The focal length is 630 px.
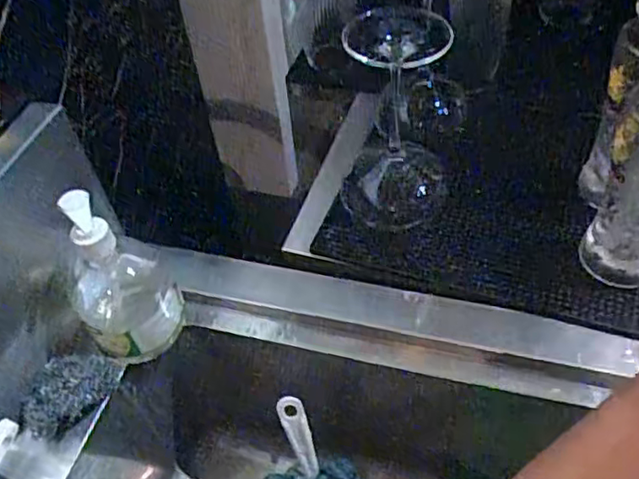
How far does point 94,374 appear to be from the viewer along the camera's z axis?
539mm

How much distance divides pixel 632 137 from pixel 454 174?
18.8 centimetres

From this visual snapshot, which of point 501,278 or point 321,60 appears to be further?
point 321,60

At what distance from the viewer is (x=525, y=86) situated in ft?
1.95

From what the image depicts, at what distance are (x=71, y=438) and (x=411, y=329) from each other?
31.1 centimetres

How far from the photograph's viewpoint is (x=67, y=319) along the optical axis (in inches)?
21.91

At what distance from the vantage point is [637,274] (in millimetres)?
560

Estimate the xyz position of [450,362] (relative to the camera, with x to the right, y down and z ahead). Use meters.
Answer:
(0.116, 0.109, 0.555)

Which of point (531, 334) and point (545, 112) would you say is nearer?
point (531, 334)

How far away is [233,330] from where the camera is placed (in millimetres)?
601

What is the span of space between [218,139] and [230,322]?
0.37 metres

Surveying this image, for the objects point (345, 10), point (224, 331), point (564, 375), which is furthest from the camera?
point (345, 10)

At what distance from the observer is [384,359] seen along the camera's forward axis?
567 millimetres

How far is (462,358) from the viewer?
555mm

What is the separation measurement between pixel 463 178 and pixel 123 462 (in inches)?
20.64

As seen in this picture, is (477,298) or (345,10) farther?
(345,10)

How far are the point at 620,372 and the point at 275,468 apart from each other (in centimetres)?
42.0

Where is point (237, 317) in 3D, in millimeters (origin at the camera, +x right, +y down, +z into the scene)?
(-79, 75, 603)

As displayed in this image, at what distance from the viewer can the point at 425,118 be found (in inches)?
25.91

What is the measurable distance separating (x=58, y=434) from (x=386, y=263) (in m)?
0.33

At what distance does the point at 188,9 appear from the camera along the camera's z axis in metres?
0.76

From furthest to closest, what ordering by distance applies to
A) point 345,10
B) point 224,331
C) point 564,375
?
point 345,10 → point 224,331 → point 564,375

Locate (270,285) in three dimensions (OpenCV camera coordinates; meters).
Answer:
(-0.048, 0.045, 0.611)
